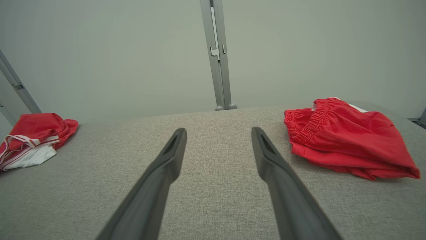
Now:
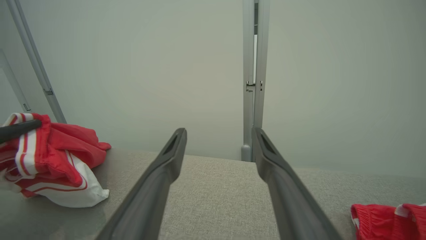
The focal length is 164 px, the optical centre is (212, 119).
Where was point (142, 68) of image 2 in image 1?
[111, 47]
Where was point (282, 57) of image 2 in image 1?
[236, 22]
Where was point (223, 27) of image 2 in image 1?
out of view
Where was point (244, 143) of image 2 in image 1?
[217, 104]
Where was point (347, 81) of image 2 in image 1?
[291, 37]
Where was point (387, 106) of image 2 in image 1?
[324, 54]
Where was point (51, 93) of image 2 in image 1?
[21, 87]
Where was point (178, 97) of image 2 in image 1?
[151, 71]
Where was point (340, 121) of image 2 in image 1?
[291, 73]
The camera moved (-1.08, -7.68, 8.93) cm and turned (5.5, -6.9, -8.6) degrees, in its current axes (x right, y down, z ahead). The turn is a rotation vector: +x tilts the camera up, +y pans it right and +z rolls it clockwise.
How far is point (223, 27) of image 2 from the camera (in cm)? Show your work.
Same point in image 1: out of view, so can't triangulate
Depth ≈ 49.5 cm
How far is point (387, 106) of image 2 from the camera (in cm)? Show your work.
Same point in image 1: (324, 54)
Lens distortion: too large to triangulate
Depth ≈ 47.2 cm
